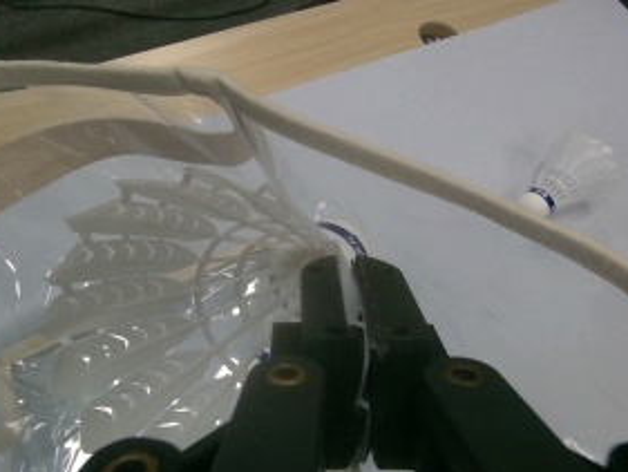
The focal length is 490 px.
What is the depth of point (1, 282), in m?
0.30
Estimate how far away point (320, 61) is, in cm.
46.0
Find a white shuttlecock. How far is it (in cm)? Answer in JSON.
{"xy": [577, 166], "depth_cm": 38.9}
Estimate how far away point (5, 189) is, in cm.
20.9
